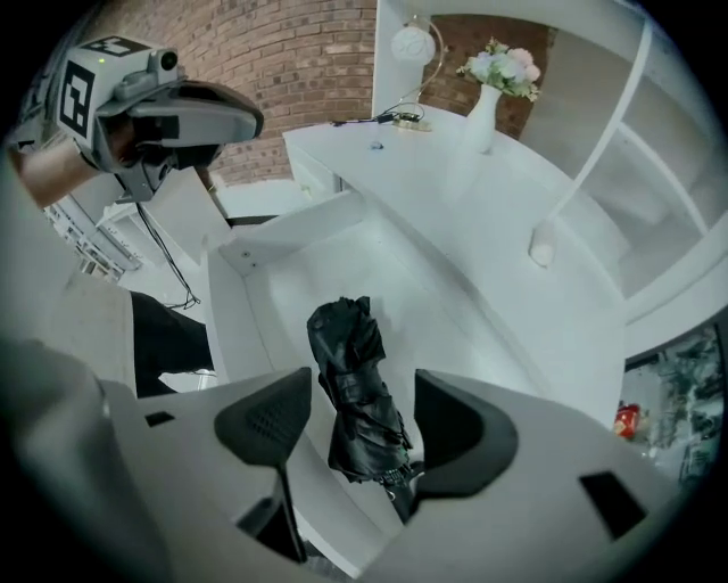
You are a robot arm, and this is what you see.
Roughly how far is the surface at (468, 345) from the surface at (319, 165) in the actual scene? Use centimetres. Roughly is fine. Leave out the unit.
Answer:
44
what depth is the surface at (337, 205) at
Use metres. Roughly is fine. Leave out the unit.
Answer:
0.31
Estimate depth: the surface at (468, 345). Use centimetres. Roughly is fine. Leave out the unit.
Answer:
24
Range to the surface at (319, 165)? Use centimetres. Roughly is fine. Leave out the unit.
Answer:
31
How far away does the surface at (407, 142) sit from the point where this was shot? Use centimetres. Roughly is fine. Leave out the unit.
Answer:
35
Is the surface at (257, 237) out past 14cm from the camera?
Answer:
Yes.
